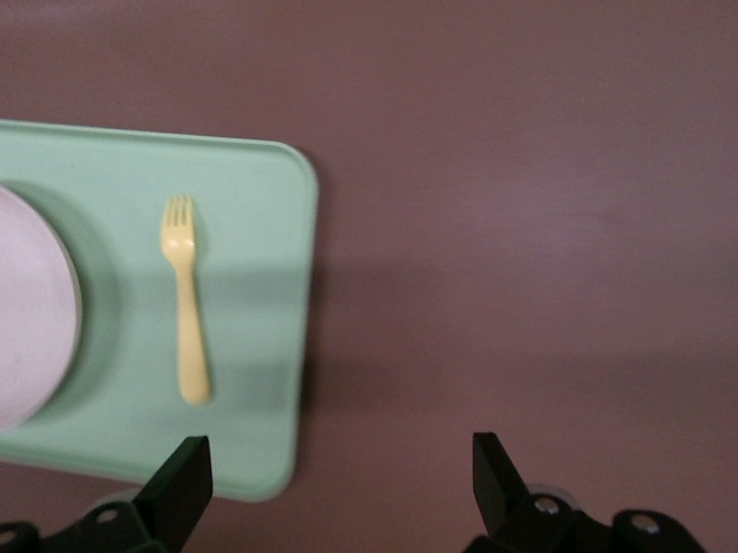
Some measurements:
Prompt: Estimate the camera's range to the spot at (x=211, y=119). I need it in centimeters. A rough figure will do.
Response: 32 cm

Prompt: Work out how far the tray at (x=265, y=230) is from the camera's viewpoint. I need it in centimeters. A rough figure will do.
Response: 31 cm

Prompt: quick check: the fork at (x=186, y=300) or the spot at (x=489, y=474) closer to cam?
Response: the spot at (x=489, y=474)

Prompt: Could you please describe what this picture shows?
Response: The picture shows a mint-green tray on a reddish-brown surface, holding a yellow fork and part of a pale round dish, with two black gripper fingers in the foreground.

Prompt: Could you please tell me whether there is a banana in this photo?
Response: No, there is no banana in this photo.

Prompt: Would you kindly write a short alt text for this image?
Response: A pale yellow fork and a partly visible round, pale pinkish plate rest on a light green tray, with black gripper fingers at the bottom edge.

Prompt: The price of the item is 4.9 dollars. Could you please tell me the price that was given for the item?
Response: The given price is 4.9 dollars.

